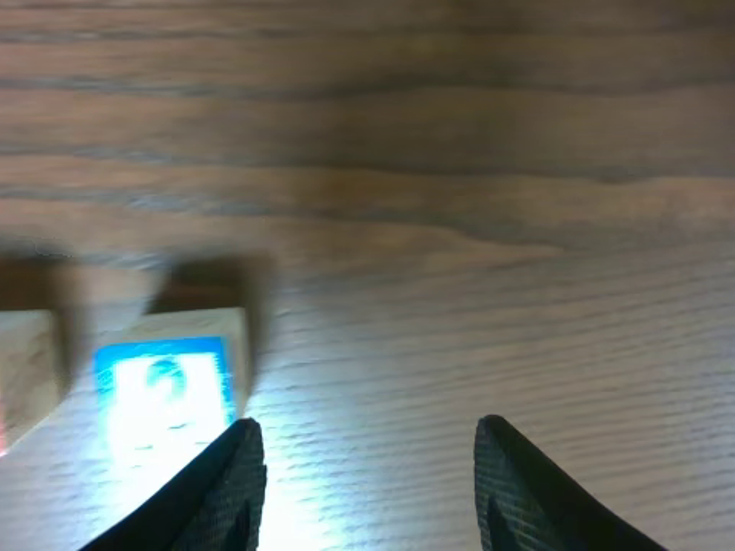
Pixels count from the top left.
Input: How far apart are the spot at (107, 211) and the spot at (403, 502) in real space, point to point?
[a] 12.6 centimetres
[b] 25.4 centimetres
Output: [a]
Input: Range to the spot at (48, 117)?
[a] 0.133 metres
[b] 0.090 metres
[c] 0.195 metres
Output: [a]
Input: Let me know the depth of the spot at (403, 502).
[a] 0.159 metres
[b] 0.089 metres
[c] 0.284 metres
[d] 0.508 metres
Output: [a]
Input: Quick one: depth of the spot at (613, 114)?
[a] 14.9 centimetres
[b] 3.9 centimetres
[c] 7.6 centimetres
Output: [a]
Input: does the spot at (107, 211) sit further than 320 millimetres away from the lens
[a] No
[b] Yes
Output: [a]
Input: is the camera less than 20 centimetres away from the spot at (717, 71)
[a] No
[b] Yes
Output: [b]
